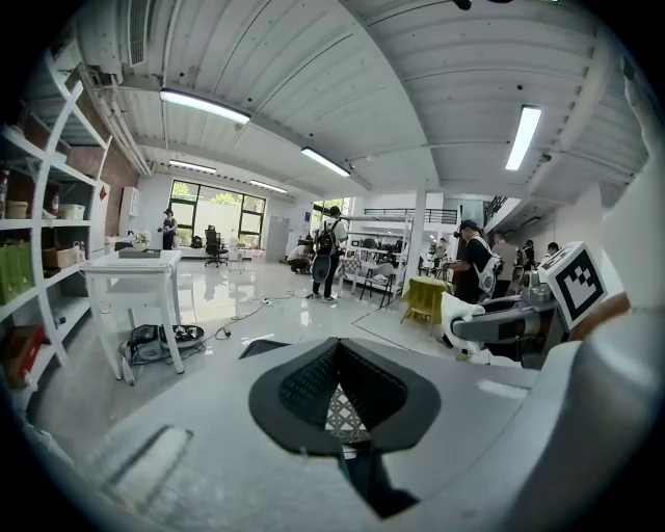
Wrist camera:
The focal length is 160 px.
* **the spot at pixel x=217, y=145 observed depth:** 245 centimeters
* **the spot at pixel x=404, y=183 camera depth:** 355 centimeters
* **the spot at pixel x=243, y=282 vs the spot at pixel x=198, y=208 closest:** The spot at pixel x=243, y=282
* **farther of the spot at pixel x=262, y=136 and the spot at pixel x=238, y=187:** The spot at pixel x=238, y=187
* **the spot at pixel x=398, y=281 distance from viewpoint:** 340 centimeters
